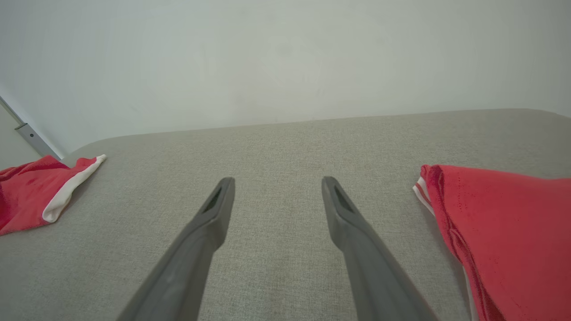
1. I want to know how far the spot at pixel [426, 293] is from the camera. Answer in mm. Leave out the unit.
161
2. Depth of the spot at pixel [447, 223] from the viewer? Answer in mm. Leave out the unit.
177
3. The spot at pixel [223, 187] or the spot at pixel [370, 189]: which one is farther away from the camera?
spot at pixel [370, 189]
4. Not the pixel distance, the real one: how far is the spot at pixel [370, 189] from the spot at pixel [458, 288]? Answer in mm. Leave out the unit.
113
5. Which is farther from the spot the photo was taken from, the spot at pixel [353, 109] or the spot at pixel [498, 248]?
spot at pixel [353, 109]
6. From where this photo was taken, how far away is the spot at pixel [458, 288]? Answer in mm. Leave out the unit.
159
7. How much is the distance from the spot at pixel [353, 109] to the spot at pixel [426, 293]? Answer in mm. Leave out the unit.
443
